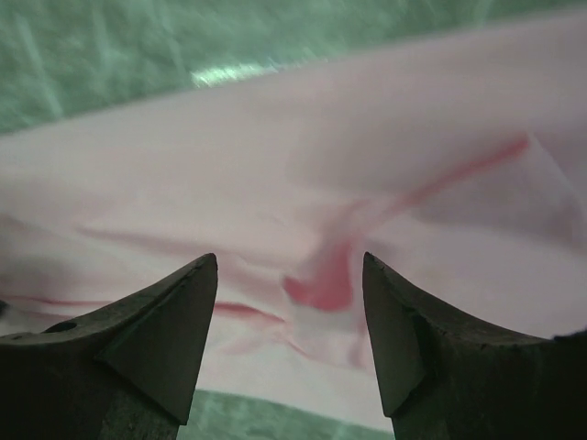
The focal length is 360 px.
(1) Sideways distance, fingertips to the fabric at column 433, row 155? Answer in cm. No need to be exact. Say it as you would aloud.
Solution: Right: seven centimetres
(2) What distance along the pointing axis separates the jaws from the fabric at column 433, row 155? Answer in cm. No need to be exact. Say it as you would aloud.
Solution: Five centimetres
